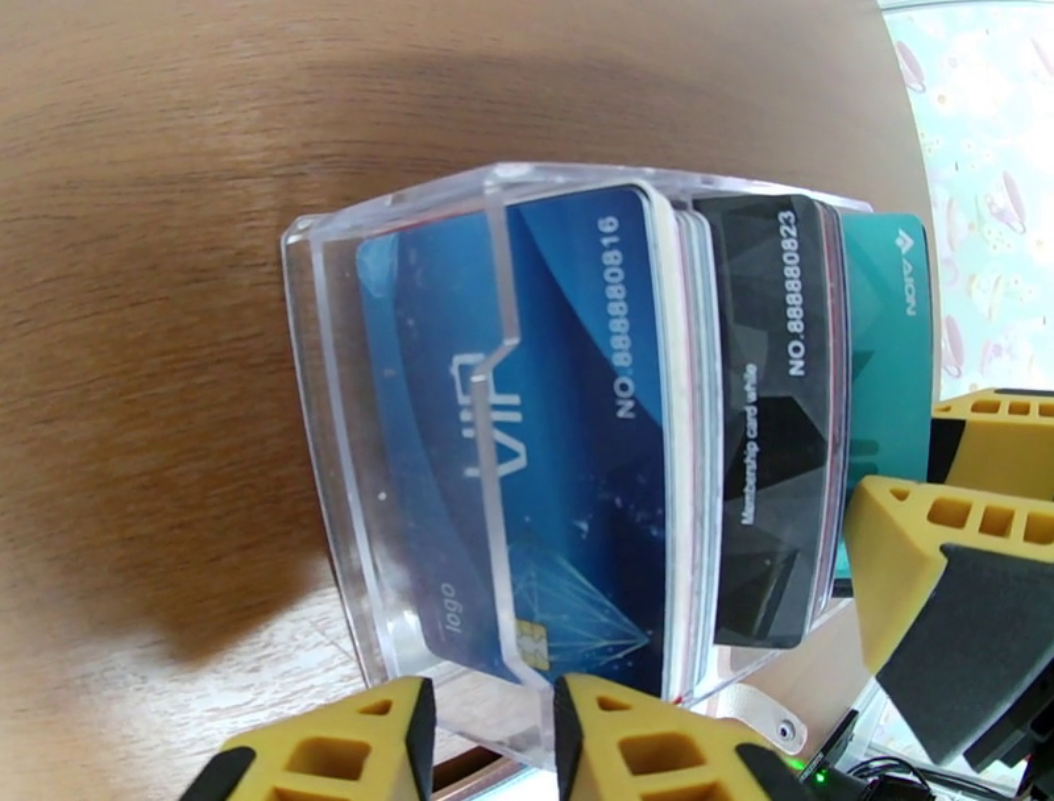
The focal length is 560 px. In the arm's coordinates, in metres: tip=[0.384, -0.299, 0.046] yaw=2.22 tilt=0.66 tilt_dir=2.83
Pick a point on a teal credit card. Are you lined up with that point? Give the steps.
Teal credit card: at (887, 257)
Spot straight below the gripper: (518, 687)
Gap right in the image: about 0.072 m
Gap up in the image: about 0.081 m
Image right, in the arm's axes = (cos(yaw), sin(yaw)) = (cos(2.22), sin(2.22)) = (-0.605, 0.797)
Image up, in the arm's axes = (-sin(yaw), cos(yaw)) = (-0.797, -0.605)
Move = gap right * image right + gap up * image up = 0.072 * (-0.605, 0.797) + 0.081 * (-0.797, -0.605) = (-0.108, 0.008) m
Target = tip + move = (0.384, -0.299) + (-0.108, 0.008) = (0.276, -0.291) m
Distance to move = sqrt((-0.108)^2 + 0.008^2) = 0.108 m
Lined up (within 0.02 m)? 0.108 >= 0.02, so no
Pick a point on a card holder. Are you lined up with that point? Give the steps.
Card holder: at (335, 260)
Spot straight below the gripper: (518, 687)
Gap right in the image: about -0.022 m
Gap up in the image: about 0.074 m
Image right, in the arm's axes = (cos(yaw), sin(yaw)) = (cos(2.22), sin(2.22)) = (-0.605, 0.797)
Image up, in the arm's axes = (-sin(yaw), cos(yaw)) = (-0.797, -0.605)
Move = gap right * image right + gap up * image up = -0.022 * (-0.605, 0.797) + 0.074 * (-0.797, -0.605) = (-0.046, -0.062) m
Target = tip + move = (0.384, -0.299) + (-0.046, -0.062) = (0.338, -0.361) m
Distance to move = sqrt((-0.046)^2 + (-0.062)^2) = 0.077 m
Lined up (within 0.02 m)? 0.077 >= 0.02, so no
